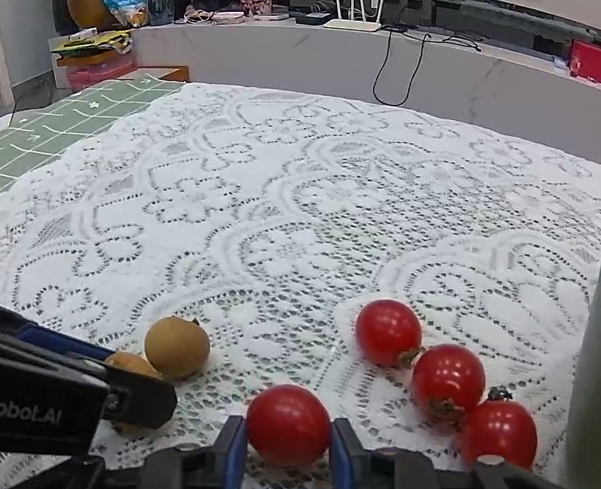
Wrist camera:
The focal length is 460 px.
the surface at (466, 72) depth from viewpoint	1.5 m
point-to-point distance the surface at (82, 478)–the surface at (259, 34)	1.9 m
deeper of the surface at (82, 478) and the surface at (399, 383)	The surface at (399, 383)
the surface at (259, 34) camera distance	1.7 m
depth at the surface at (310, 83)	1.7 m
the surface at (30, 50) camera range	2.3 m
